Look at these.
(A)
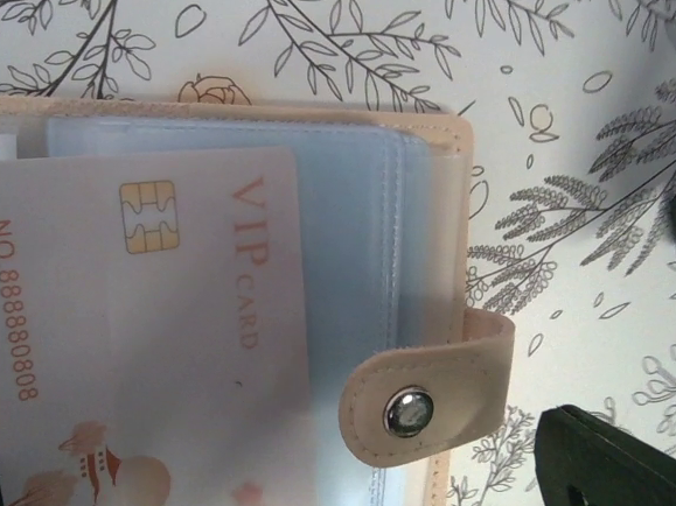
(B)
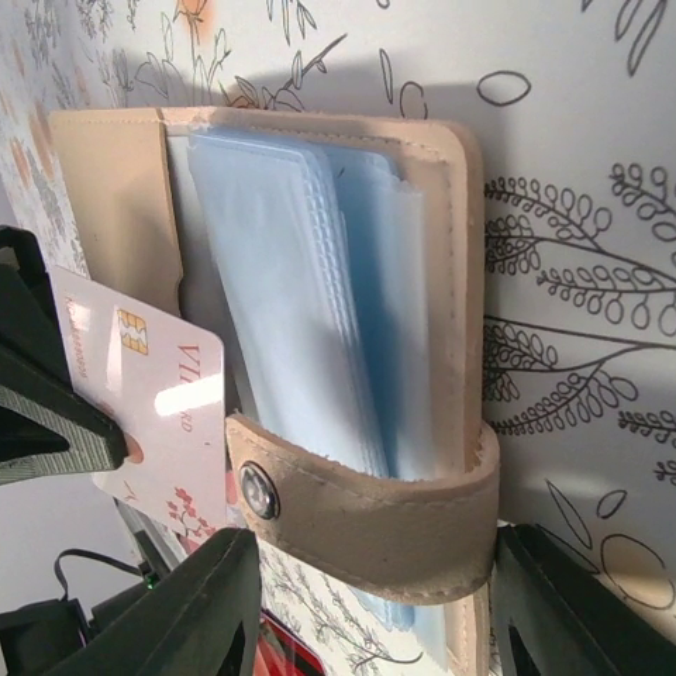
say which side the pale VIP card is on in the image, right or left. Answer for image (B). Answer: Left
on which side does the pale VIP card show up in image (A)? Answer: Left
